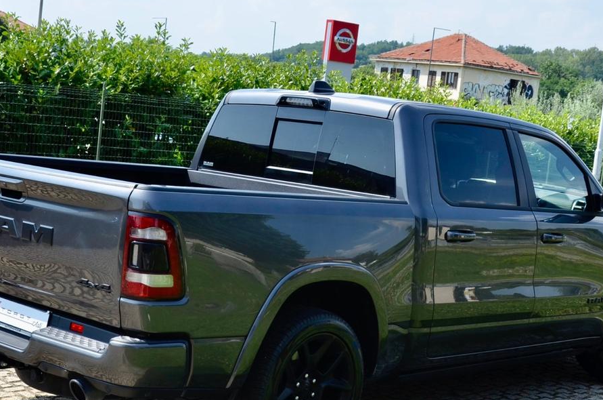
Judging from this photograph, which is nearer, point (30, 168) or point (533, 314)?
point (30, 168)

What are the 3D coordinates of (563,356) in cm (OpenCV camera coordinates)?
(185, 111, 648)

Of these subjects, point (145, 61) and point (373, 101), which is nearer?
point (373, 101)

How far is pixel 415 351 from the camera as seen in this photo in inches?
208

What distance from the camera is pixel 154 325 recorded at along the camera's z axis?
395cm

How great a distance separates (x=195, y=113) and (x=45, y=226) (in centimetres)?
939

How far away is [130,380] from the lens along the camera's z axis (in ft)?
13.0

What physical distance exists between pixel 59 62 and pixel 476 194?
8238 mm

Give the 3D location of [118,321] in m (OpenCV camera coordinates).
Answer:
(-0.79, 0.52, 3.99)

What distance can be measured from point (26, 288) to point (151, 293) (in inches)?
30.8

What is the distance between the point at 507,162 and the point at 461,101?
47.1ft

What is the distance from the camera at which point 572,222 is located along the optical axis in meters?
6.23

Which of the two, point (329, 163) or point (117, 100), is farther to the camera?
point (117, 100)

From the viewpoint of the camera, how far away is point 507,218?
571 centimetres

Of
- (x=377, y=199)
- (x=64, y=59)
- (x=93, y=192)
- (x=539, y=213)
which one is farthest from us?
(x=64, y=59)

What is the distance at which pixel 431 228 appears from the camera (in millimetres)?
5190

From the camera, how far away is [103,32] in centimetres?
1309

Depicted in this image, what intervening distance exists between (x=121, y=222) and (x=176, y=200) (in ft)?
0.83

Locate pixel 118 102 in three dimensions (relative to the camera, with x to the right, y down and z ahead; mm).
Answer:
(-2483, -1315, 12501)

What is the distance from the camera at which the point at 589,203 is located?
6.44 m

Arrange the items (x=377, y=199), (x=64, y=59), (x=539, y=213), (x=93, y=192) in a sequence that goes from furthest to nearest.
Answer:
(x=64, y=59), (x=539, y=213), (x=377, y=199), (x=93, y=192)

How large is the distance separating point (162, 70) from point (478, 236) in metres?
8.75

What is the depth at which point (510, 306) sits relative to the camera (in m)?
5.80
